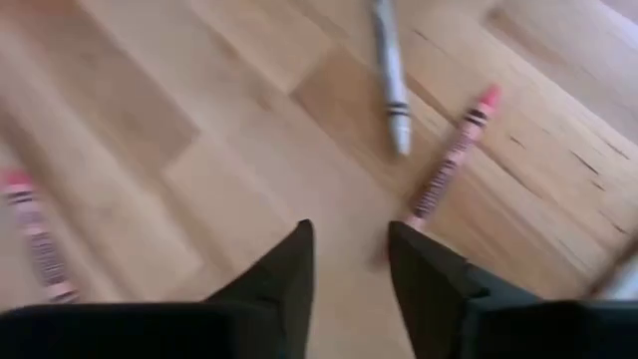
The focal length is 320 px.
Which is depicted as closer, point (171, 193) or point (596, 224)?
point (596, 224)

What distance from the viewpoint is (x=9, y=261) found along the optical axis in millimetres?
174

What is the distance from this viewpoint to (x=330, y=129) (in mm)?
161

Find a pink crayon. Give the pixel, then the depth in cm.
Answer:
(454, 154), 15.2 cm

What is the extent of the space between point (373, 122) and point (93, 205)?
0.511 ft

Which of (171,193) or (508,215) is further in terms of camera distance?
(171,193)

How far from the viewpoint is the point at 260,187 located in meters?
0.162

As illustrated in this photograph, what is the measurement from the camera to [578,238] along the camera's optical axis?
140 millimetres

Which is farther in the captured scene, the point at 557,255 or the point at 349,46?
the point at 349,46

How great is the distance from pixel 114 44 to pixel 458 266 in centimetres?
21.3

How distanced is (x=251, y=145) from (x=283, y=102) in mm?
28

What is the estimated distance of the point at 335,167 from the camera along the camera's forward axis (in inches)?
6.24

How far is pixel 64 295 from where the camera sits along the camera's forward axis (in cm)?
16.7

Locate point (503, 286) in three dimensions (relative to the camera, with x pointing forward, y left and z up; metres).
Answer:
(0.064, -0.035, -0.021)

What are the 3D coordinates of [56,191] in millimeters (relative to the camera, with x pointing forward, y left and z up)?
(177, 149, -7)

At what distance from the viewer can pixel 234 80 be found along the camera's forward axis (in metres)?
0.172

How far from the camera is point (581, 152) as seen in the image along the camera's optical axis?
5.68 inches

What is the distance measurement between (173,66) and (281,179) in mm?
90
